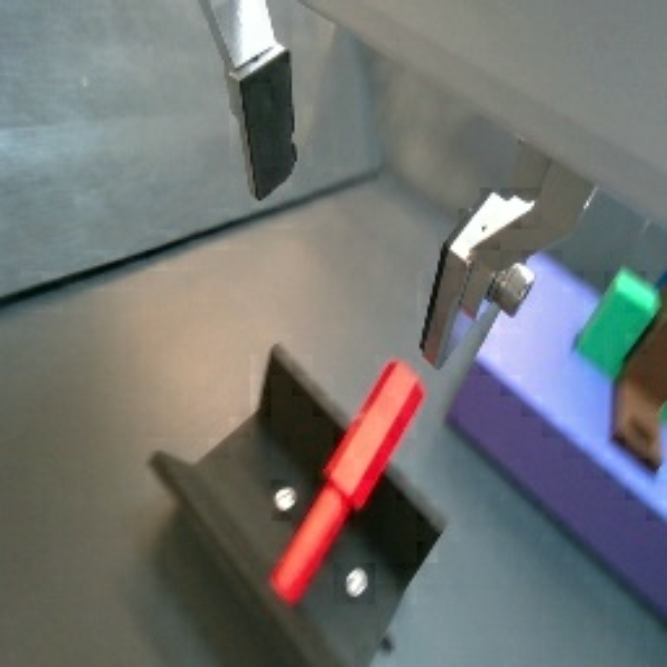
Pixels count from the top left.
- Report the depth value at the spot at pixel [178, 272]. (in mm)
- roughly 334 millimeters
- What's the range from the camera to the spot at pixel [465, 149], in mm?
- roughly 557 millimeters
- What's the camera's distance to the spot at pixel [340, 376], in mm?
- roughly 321 millimeters
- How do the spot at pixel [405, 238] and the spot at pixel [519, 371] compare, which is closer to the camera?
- the spot at pixel [519, 371]
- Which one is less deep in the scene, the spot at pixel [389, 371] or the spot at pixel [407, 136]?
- the spot at pixel [389, 371]
